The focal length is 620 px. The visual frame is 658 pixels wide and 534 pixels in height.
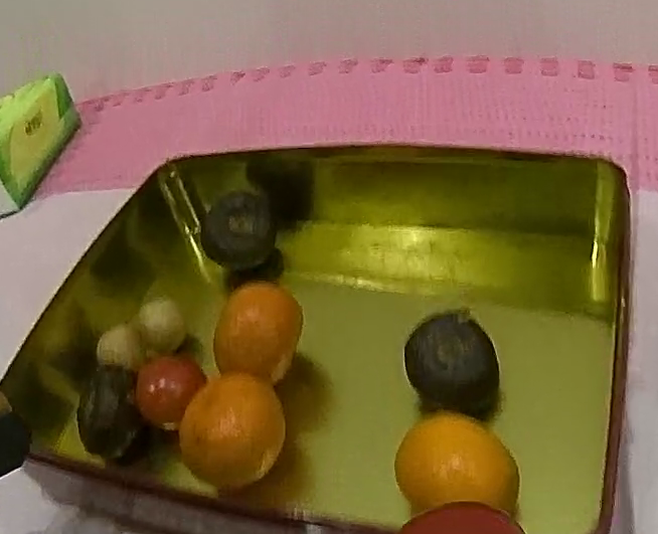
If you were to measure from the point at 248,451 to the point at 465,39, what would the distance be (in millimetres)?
354

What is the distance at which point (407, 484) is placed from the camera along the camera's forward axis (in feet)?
0.600

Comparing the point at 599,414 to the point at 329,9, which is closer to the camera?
the point at 599,414

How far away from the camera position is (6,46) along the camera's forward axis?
1.930ft

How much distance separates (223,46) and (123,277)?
0.285m

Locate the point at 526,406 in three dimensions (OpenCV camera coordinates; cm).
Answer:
(7.3, 5.1, 21.8)

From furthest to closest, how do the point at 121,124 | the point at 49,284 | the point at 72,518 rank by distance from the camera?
the point at 121,124 > the point at 49,284 > the point at 72,518

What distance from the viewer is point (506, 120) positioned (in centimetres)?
37.2

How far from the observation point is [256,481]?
0.225 m

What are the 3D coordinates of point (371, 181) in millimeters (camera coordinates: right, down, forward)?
(20, -41, 298)

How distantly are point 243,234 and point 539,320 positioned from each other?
5.82 inches

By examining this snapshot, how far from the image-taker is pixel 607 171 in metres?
0.238

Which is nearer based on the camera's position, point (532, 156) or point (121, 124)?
point (532, 156)

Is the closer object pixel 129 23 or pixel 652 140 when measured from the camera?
pixel 652 140

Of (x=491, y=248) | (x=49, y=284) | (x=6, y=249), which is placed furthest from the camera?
(x=6, y=249)

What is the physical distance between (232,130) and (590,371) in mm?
316

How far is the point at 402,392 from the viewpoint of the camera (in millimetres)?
237

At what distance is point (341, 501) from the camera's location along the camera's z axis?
0.209 metres

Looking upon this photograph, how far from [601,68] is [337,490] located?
0.347 metres

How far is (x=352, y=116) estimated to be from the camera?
0.416 meters

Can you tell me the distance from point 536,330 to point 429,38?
0.288 metres

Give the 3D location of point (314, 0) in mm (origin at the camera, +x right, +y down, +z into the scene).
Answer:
(-20, -212, 462)

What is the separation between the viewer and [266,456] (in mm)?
208
